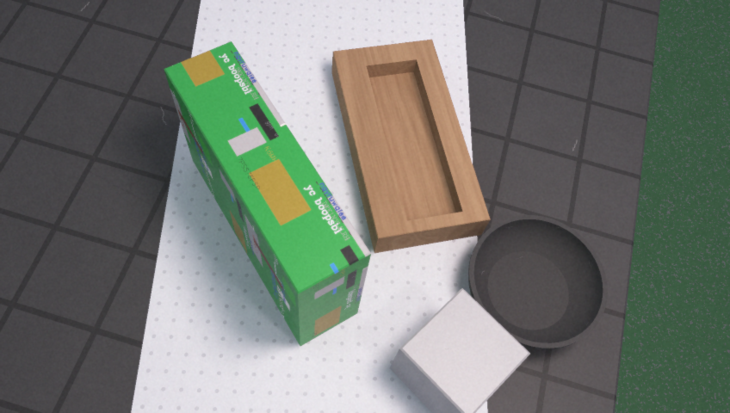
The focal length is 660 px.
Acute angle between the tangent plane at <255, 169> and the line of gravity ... 90 deg
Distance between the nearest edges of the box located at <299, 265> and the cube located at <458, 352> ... 38 mm
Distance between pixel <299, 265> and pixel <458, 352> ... 106 mm
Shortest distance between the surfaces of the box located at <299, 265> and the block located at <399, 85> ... 31 mm
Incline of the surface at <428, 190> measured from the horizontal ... 0 deg
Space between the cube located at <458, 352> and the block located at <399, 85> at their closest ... 49 mm
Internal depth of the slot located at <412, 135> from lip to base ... 15 mm
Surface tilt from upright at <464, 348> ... 90 deg
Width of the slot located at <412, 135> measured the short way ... 38 mm
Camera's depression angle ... 64 deg
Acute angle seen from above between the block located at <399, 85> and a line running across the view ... 78 deg
